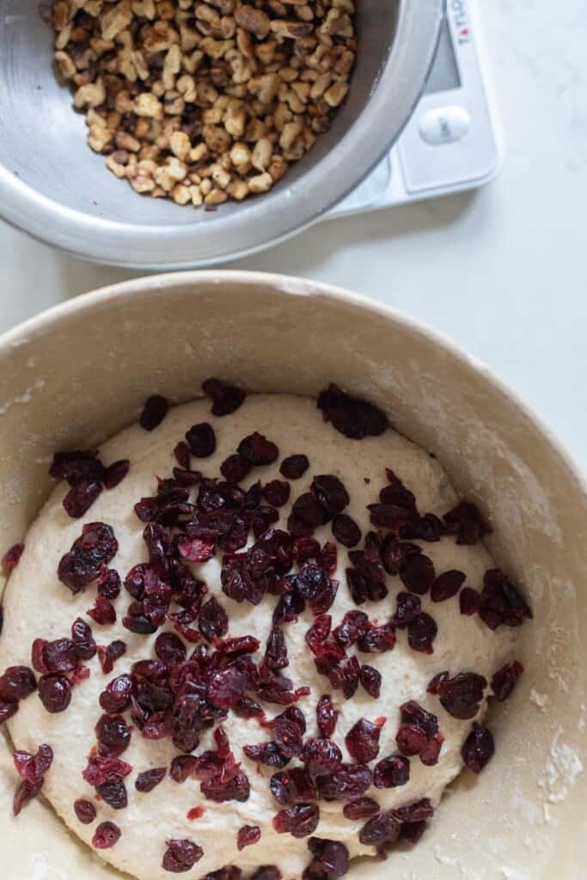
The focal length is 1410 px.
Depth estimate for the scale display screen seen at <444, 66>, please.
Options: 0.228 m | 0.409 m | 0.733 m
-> 0.733 m
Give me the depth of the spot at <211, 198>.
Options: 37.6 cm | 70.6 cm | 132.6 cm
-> 70.6 cm
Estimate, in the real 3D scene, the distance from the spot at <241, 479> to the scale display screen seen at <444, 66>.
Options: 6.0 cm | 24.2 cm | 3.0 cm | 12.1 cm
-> 24.2 cm
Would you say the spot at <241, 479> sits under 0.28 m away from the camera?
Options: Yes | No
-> No
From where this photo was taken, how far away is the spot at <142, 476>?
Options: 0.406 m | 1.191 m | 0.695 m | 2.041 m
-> 0.695 m
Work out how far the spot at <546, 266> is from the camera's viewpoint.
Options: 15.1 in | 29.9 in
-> 29.9 in
